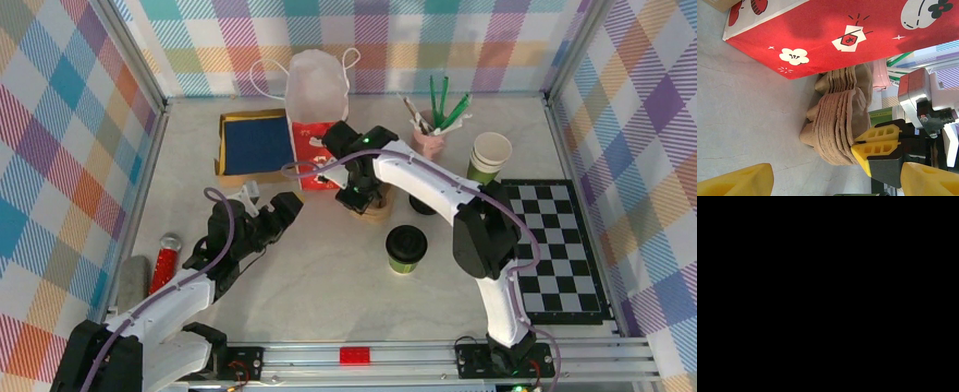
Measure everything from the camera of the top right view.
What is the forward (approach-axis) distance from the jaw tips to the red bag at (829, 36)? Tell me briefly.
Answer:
The axial distance from the jaws to the red bag at (829, 36) is 12.4 cm.
